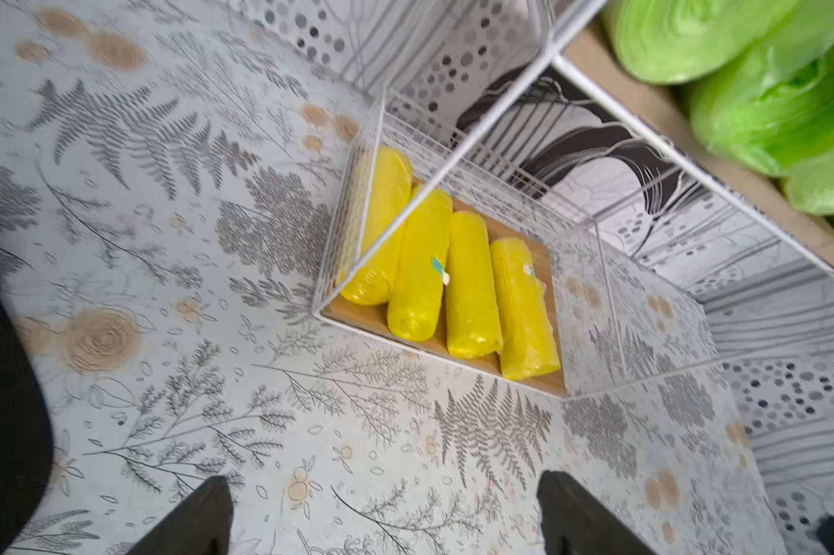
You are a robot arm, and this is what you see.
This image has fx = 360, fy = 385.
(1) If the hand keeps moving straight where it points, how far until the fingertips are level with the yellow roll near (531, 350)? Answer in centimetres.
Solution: 21.3 centimetres in the pointing direction.
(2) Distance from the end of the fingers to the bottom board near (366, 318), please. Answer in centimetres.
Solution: Roughly 22.1 centimetres.
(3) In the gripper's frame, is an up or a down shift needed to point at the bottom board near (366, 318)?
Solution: You'd move down.
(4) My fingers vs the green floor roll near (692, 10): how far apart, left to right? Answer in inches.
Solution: 3.6 inches right, approximately.
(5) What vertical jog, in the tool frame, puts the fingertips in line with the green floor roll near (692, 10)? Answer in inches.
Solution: You'd move 4.2 inches up.
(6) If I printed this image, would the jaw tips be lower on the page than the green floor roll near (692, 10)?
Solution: Yes.
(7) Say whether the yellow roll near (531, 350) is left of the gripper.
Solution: No
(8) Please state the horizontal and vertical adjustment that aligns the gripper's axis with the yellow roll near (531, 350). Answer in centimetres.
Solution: The gripper should go 13.9 centimetres right and 11.6 centimetres down.
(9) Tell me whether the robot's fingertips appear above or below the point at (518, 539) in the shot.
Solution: The robot's fingertips appear above the point at (518, 539) in the shot.
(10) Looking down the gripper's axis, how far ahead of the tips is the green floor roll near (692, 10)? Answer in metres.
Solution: Still 0.066 metres.
